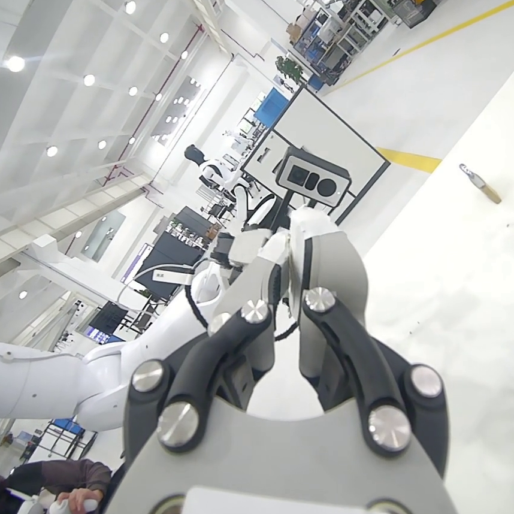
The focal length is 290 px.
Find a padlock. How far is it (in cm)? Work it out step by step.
Location: (480, 186)
Opposite edges: (460, 164), (499, 202)
Size in pixels = sqrt((499 - 460)^2 + (202 - 164)^2) = 54 px
True size ≈ 6.9 cm
Depth = focal length * true size / size in pixels = 290 * 6.9 / 54 = 37.1 cm
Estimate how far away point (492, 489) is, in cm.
20.5
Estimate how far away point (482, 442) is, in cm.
23.1
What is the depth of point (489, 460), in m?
0.218
